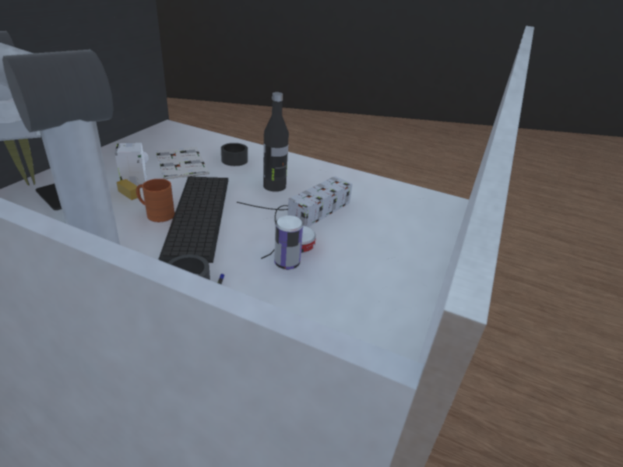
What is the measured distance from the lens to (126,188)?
125.4 centimetres

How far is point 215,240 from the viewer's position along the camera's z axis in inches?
43.57

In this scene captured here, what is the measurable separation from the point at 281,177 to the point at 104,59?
73.9 cm

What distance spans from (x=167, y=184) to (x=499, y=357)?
1.556 metres

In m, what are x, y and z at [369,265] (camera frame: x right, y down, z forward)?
(0.148, 0.083, 1.093)

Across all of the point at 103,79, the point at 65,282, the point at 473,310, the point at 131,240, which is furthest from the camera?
the point at 131,240

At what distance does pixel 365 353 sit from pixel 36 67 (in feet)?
1.330

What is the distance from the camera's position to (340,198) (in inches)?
50.79

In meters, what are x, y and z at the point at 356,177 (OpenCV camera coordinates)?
(0.157, -0.199, 1.505)

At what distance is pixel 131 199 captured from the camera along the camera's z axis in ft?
4.143

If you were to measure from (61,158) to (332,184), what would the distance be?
89.7 cm

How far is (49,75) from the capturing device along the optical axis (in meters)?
0.415

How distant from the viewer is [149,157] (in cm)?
150.6

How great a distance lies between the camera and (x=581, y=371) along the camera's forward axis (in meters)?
1.843

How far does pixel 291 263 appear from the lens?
40.92 inches

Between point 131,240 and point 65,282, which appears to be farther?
point 131,240

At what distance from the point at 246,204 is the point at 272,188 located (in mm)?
119

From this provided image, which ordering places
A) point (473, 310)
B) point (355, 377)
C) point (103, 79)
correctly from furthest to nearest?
point (103, 79), point (355, 377), point (473, 310)

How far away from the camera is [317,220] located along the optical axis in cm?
124.1

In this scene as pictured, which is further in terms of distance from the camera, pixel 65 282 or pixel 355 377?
pixel 65 282

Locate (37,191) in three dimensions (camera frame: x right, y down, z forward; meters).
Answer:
(-0.798, -0.121, 1.248)

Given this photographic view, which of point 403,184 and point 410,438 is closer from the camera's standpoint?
point 410,438

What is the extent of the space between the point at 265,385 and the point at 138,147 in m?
1.167
